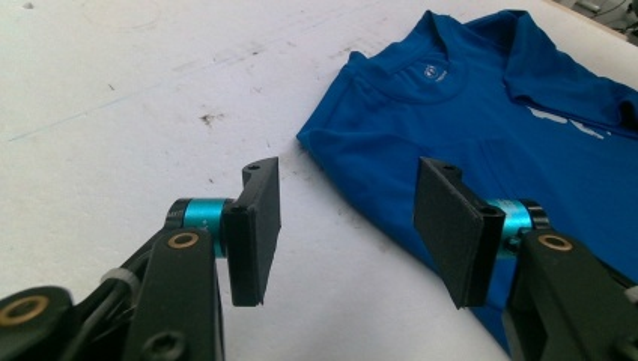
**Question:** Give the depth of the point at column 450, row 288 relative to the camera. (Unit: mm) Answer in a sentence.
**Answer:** From the lens, the point at column 450, row 288 is about 87 millimetres away.

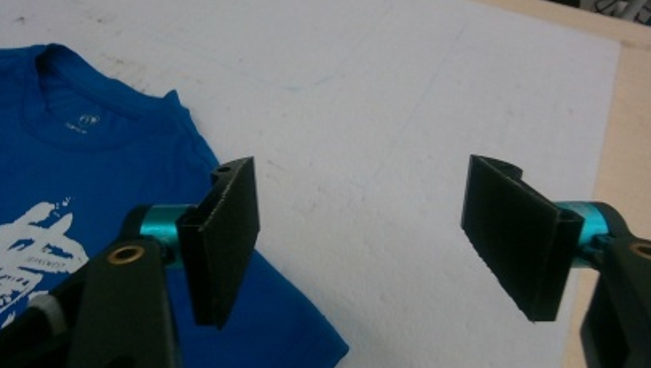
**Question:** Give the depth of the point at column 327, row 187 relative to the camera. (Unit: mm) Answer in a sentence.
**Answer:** From the lens, the point at column 327, row 187 is about 216 millimetres away.

